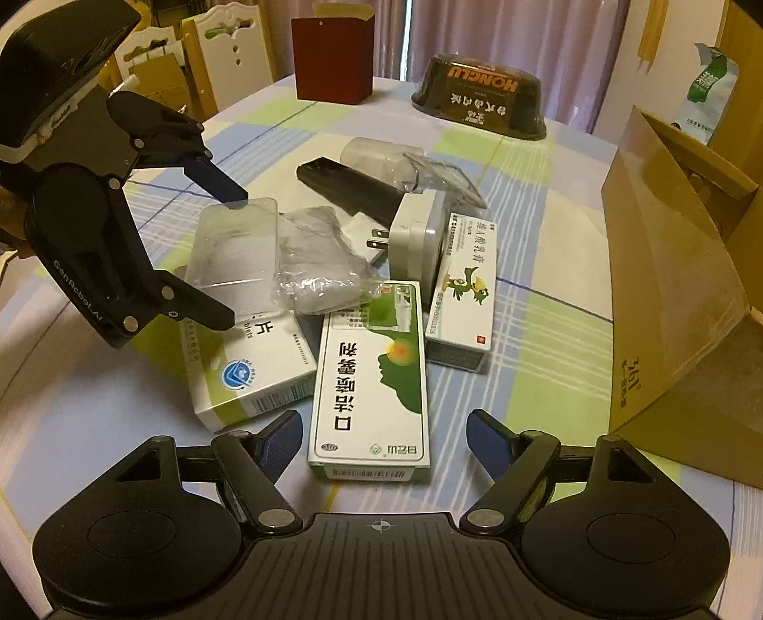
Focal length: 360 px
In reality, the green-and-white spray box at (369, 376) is 54 millimetres wide.
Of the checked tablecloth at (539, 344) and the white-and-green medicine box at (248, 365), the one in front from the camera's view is the white-and-green medicine box.
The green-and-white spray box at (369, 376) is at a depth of 174 millimetres.
